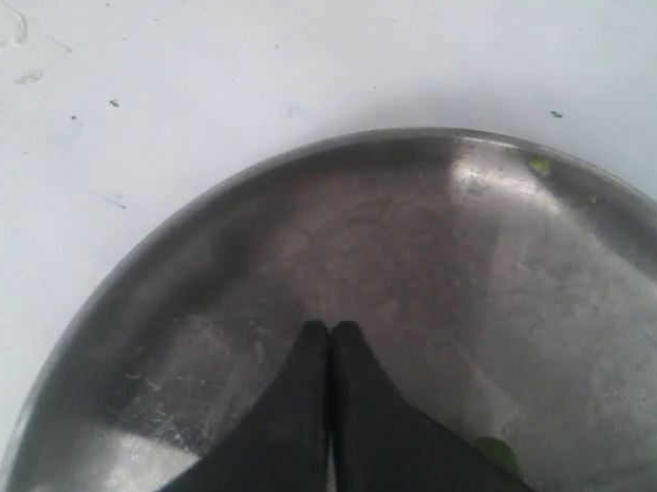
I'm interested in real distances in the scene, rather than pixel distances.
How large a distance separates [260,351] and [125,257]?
0.054 metres

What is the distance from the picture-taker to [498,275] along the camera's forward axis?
0.607 feet

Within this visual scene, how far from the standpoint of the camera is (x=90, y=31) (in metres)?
0.189

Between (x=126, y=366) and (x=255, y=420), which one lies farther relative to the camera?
(x=126, y=366)

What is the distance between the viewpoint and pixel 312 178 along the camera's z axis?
7.02 inches

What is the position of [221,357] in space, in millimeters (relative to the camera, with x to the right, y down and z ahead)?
(-35, 36, 171)

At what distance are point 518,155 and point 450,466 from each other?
142 mm

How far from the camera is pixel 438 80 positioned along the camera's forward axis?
0.202 m

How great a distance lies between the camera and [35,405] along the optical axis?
6.28 inches

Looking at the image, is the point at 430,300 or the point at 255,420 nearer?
the point at 255,420

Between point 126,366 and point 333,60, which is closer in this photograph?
point 126,366

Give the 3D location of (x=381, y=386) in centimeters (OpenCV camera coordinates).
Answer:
(0.9, 2.3, 8.8)

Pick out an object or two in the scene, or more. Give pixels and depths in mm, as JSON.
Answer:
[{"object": "vegetable", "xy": [500, 452], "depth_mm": 174}, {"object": "plate", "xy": [431, 234], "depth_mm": 185}]

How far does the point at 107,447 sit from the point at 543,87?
201 millimetres

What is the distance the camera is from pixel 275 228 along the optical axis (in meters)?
0.178

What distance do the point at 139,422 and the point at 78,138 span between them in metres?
0.098

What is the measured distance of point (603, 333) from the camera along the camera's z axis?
185mm

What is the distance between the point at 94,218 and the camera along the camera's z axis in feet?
0.579
